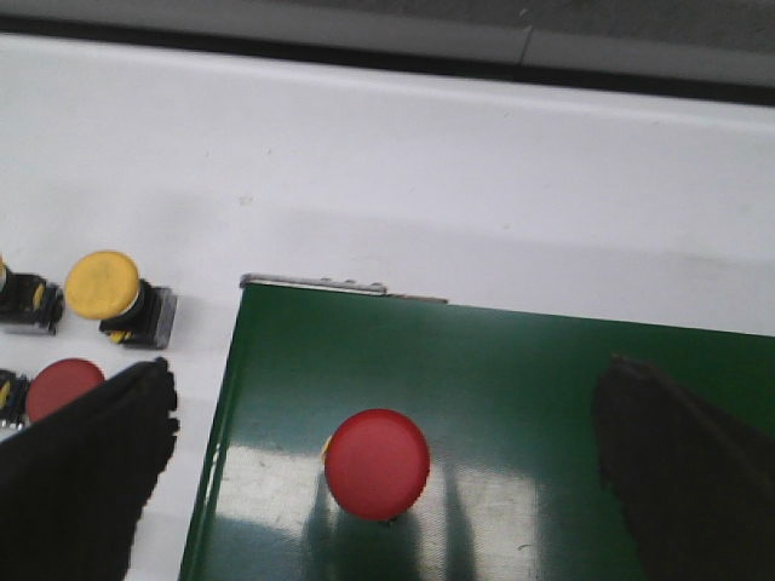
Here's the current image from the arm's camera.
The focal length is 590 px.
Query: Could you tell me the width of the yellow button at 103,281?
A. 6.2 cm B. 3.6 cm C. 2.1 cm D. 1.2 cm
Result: B
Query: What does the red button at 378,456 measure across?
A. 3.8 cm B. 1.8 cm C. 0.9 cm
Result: A
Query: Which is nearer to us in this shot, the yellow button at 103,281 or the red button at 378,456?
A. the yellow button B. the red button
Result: B
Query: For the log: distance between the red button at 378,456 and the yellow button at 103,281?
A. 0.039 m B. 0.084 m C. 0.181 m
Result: C
